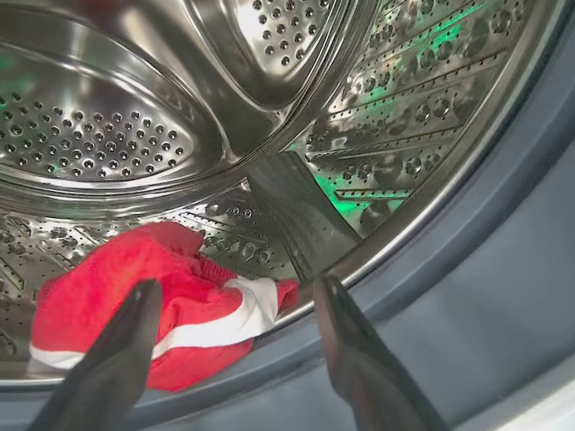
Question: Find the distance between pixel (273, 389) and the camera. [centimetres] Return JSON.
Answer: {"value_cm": 16.4}

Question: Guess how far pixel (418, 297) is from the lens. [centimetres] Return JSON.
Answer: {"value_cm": 15.6}

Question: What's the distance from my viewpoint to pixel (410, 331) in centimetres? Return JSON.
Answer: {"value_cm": 15.0}

